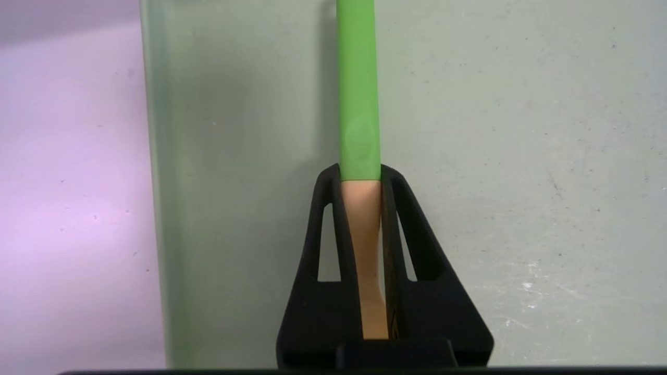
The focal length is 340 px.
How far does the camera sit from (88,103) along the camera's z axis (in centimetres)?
16.0

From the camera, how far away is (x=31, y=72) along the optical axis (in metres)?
0.164

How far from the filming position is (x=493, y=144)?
0.459 ft

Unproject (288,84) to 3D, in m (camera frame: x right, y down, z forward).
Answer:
(-0.019, -0.045, 0.150)

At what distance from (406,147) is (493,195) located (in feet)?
0.134

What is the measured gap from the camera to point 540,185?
13.7 cm

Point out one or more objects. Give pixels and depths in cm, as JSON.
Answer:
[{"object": "green handle", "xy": [357, 94], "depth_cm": 11.8}]

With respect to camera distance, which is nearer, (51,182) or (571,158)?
(571,158)

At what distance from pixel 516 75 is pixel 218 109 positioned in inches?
5.14

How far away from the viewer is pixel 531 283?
0.135m

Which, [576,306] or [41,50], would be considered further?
[41,50]

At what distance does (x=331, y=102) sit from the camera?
14.8 centimetres

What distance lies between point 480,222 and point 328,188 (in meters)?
0.069

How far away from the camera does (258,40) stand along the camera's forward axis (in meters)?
0.153

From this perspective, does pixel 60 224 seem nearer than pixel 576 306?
No

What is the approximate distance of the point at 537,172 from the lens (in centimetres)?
13.8

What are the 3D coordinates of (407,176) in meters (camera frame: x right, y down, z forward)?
(0.033, -0.003, 0.142)
